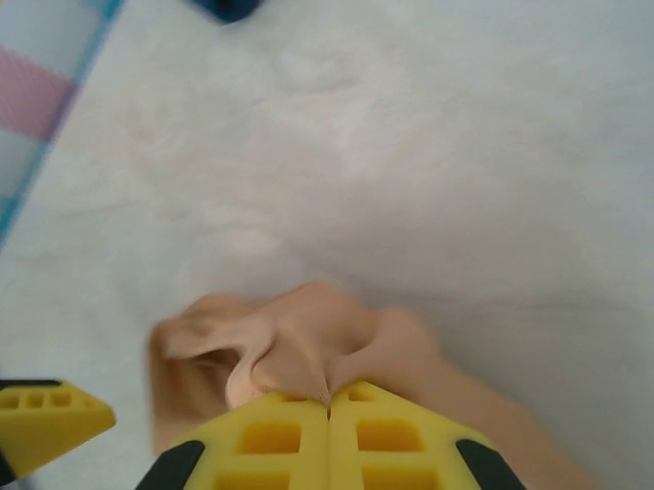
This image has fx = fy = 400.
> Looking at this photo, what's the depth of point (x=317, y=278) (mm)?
258 mm
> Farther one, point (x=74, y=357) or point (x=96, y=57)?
Point (x=96, y=57)
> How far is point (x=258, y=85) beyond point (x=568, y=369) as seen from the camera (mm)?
125 mm
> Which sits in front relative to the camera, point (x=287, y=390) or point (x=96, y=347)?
Point (x=287, y=390)
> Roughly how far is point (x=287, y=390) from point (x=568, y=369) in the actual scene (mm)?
161 mm
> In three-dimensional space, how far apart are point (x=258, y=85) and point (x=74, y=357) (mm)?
306 mm
